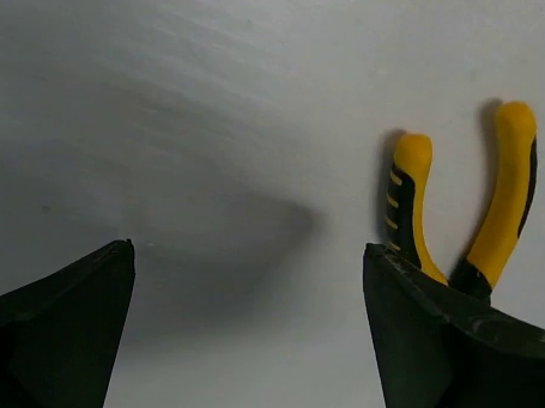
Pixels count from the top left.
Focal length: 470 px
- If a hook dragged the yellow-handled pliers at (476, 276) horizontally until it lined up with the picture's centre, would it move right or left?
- Left.
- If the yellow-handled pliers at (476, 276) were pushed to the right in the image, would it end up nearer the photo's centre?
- No.
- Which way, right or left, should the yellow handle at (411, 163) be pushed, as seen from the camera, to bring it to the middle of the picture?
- Left.
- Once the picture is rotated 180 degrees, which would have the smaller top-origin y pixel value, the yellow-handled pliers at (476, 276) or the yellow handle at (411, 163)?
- The yellow-handled pliers.
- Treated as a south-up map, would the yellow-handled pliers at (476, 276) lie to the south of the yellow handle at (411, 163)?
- No.
